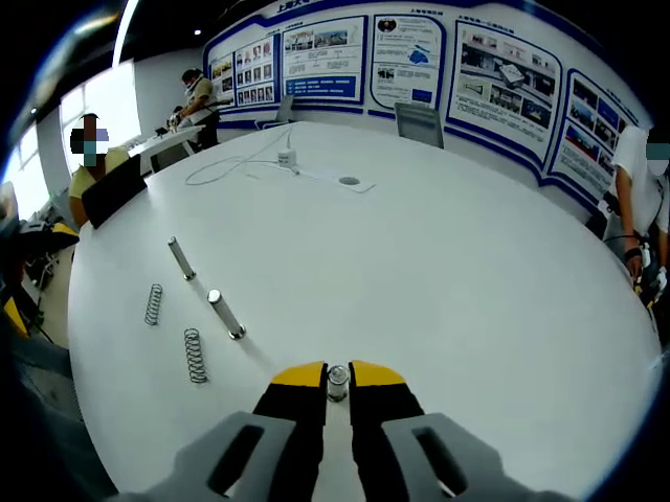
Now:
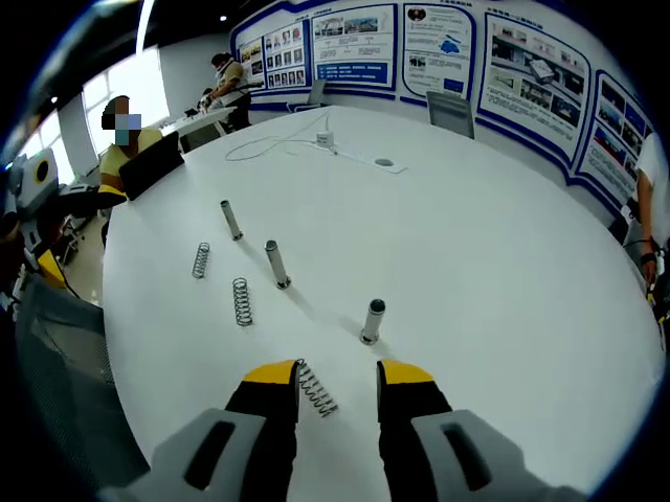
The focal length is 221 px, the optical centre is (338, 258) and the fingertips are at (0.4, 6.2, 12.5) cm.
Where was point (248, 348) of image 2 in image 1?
[204, 406]
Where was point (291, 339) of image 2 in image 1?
[248, 394]
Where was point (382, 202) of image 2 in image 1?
[346, 227]
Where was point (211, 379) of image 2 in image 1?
[172, 432]
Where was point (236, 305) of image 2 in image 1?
[189, 360]
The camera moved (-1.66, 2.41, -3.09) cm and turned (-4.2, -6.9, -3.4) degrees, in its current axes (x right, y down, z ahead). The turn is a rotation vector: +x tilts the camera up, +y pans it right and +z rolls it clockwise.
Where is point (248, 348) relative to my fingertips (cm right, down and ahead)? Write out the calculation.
Same point in image 1: (204, 406)
Lens distortion: too large to triangulate
Depth ≈ 17.8 cm
Right of the camera ≈ -8.2 cm
Down from the camera ≈ 8.2 cm
Offset = (right, down, depth) − fingertips = (-8.2, 8.2, 17.8) − (0.4, 6.2, 12.5) = (-8.6, 2.0, 5.3) cm
Between the fingers? no
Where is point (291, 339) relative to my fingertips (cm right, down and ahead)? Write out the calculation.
Same point in image 1: (248, 394)
Lens distortion: too large to triangulate
Depth ≈ 18.6 cm
Right of the camera ≈ -4.2 cm
Down from the camera ≈ 7.2 cm
Offset = (right, down, depth) − fingertips = (-4.2, 7.2, 18.6) − (0.4, 6.2, 12.5) = (-4.6, 1.0, 6.1) cm
Between the fingers? no
